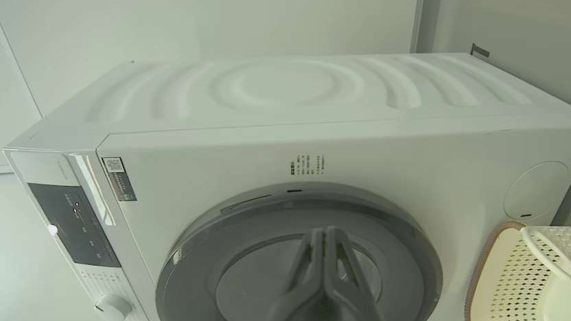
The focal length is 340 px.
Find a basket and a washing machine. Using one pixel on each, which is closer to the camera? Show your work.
Basket: at (565, 306), depth ≈ 57.8 cm
Washing machine: at (200, 159), depth ≈ 41.7 cm
Compare the depths: 41.7 < 57.8
Answer: washing machine
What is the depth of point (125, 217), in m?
0.45
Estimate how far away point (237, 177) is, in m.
0.44
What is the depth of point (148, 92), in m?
0.52
